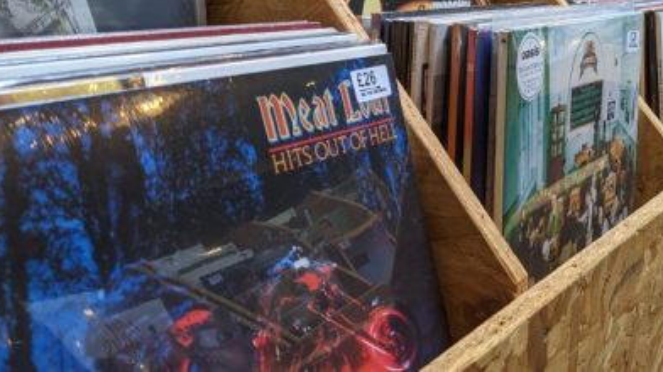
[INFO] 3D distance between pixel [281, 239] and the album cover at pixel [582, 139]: 440 mm
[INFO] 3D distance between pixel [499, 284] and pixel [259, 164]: 291 mm
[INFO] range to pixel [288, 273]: 1064 mm
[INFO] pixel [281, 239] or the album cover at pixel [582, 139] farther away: The album cover at pixel [582, 139]
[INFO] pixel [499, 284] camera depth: 1160 mm
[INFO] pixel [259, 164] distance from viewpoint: 1062 mm
